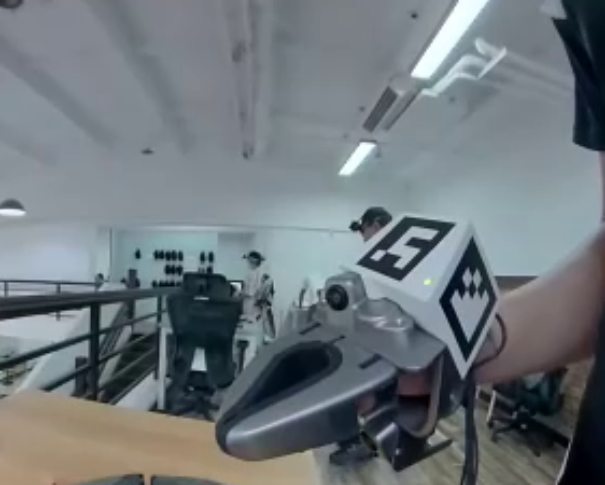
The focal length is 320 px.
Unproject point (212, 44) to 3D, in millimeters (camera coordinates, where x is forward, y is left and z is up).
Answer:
(3318, 774, 2145)

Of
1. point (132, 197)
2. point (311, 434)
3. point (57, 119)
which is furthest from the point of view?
point (132, 197)

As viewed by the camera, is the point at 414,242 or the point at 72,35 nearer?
the point at 414,242

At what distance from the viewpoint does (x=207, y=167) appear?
19.377 ft

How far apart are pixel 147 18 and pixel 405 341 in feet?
12.299

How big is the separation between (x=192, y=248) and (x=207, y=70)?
336.8 centimetres

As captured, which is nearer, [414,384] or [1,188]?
[414,384]

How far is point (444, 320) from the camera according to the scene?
0.609 ft

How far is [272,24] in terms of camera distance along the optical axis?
302.9 centimetres

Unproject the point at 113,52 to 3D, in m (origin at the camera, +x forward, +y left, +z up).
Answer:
(3.154, 1.869, 2.283)

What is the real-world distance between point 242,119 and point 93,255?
137.56 inches

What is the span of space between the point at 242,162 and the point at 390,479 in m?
5.383

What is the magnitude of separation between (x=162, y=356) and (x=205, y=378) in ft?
1.636

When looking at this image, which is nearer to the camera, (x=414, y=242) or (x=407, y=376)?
(x=407, y=376)

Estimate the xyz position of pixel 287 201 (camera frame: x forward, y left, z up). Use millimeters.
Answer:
(6240, 257, 740)

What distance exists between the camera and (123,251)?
18.549 feet

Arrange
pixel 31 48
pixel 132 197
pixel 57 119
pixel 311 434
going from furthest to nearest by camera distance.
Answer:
1. pixel 132 197
2. pixel 57 119
3. pixel 31 48
4. pixel 311 434

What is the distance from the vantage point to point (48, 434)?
449mm

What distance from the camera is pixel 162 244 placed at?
5.934 m

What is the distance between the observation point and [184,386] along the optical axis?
2.045 m

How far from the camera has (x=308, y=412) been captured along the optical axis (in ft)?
0.546

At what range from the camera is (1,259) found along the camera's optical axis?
437.9cm

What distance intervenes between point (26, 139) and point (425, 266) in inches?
251.72
